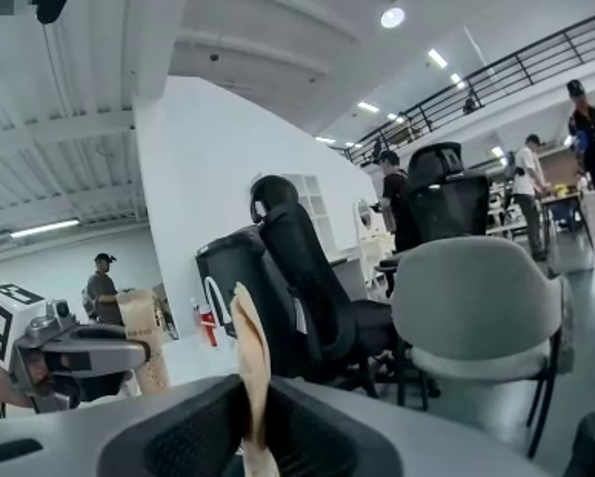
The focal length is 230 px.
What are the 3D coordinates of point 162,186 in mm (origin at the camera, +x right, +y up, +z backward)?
(-952, 394, -1479)

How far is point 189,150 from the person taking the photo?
2.348 meters

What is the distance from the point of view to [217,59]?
4290 mm

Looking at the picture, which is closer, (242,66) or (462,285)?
(462,285)

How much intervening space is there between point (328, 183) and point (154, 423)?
3.695 metres

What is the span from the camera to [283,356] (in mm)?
1192

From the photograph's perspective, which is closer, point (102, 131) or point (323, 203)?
point (102, 131)

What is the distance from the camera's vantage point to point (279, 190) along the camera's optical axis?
34.12 inches

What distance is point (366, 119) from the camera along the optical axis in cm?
632.0

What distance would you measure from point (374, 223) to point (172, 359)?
3604 millimetres

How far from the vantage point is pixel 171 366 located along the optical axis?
792mm

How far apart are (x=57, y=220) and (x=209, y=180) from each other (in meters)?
2.880

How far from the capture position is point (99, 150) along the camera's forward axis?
203.1 centimetres

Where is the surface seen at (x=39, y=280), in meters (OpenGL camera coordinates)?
(-4.458, -0.617, -2.495)

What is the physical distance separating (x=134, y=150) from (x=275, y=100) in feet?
15.956

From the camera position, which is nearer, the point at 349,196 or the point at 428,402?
the point at 428,402

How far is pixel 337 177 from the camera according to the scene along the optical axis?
3790 millimetres

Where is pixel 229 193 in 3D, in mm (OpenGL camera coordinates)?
(-751, 526, -2543)

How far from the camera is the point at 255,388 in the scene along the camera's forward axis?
89mm

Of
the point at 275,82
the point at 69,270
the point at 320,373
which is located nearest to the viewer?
the point at 320,373

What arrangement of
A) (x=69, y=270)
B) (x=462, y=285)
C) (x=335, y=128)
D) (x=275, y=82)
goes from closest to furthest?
(x=462, y=285) → (x=69, y=270) → (x=275, y=82) → (x=335, y=128)

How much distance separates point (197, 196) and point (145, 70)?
50.55 inches

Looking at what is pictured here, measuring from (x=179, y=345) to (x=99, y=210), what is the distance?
363.9 centimetres
